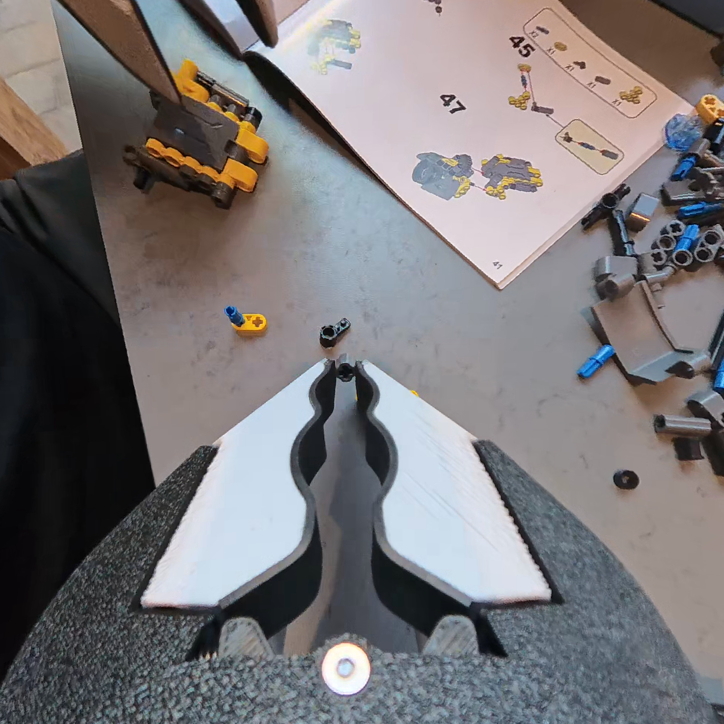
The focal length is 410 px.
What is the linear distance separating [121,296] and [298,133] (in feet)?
0.385

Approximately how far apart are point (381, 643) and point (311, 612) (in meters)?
0.029

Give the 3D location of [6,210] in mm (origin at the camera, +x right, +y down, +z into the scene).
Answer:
(-276, -114, 321)

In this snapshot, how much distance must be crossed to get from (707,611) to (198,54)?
34.1cm

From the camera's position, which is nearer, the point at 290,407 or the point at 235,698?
the point at 235,698

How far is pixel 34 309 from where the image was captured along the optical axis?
22.5cm

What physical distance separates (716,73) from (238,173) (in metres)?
0.227

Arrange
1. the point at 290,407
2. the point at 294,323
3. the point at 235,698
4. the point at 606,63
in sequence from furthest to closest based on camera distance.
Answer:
the point at 606,63 → the point at 294,323 → the point at 290,407 → the point at 235,698

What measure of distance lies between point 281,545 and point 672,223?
209 millimetres

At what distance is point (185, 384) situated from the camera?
179 millimetres

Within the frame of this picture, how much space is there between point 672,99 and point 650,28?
0.042 metres

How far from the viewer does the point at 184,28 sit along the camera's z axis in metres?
0.239

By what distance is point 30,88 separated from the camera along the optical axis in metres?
1.155

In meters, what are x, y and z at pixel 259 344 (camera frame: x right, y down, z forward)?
(-0.047, -0.006, 0.183)

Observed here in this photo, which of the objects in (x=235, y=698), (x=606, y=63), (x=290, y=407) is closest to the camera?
(x=235, y=698)

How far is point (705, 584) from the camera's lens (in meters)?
0.147

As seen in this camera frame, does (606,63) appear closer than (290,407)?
No

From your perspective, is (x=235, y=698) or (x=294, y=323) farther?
(x=294, y=323)

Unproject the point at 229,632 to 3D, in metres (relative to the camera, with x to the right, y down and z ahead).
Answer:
(-0.019, 0.039, 0.054)

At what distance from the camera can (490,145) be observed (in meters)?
0.207

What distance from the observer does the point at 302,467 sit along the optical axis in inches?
3.68

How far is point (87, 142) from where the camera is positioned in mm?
221

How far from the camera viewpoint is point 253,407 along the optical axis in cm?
17.4
